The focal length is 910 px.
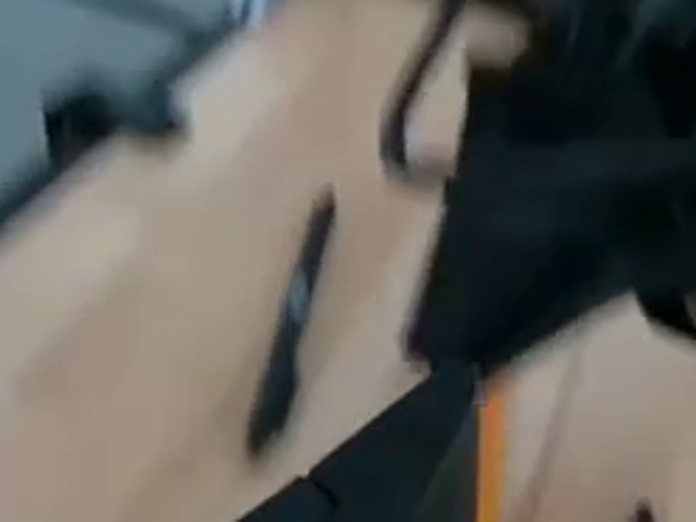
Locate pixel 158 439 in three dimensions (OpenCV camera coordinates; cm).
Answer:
(-6.2, 6.0, 32.4)

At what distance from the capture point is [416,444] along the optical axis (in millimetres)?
81

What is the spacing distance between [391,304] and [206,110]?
0.148 meters

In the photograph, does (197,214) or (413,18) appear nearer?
(197,214)

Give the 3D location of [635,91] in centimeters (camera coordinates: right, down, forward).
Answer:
(6.3, -3.7, 19.1)

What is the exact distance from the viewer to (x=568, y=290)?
0.216 m

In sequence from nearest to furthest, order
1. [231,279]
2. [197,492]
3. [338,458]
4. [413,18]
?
[338,458]
[197,492]
[231,279]
[413,18]

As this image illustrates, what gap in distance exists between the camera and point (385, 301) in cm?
38.3

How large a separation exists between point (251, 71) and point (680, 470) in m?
0.296

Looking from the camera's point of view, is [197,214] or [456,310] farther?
[197,214]

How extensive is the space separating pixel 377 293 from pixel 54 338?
0.402 feet

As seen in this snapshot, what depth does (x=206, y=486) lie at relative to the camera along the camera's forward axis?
0.313 metres

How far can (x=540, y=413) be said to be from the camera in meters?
0.349

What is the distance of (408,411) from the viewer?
0.295ft

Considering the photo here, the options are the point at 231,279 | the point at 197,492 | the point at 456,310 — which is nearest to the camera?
the point at 456,310

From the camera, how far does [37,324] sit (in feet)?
1.159

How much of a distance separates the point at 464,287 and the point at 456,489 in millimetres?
127

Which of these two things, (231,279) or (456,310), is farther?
(231,279)

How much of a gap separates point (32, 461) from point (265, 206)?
0.149 m

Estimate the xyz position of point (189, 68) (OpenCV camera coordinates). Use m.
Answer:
(-0.078, -0.098, 0.482)

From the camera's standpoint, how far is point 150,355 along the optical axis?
1.145 feet

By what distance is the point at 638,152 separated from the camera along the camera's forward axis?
199 millimetres

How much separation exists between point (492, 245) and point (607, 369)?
185 millimetres
